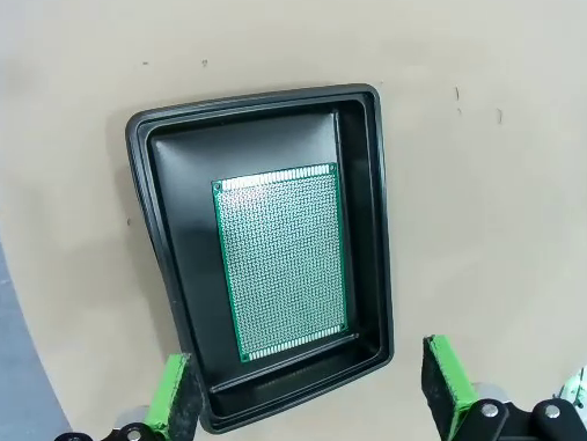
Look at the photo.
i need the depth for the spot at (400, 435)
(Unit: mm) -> 348 millimetres
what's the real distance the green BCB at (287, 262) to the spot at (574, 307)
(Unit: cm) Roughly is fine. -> 43 centimetres
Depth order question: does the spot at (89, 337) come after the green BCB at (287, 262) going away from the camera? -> No
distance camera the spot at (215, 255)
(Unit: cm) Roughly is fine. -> 24 centimetres
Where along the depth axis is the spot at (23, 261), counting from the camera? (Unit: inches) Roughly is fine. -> 8 inches
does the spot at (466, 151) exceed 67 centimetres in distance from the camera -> No
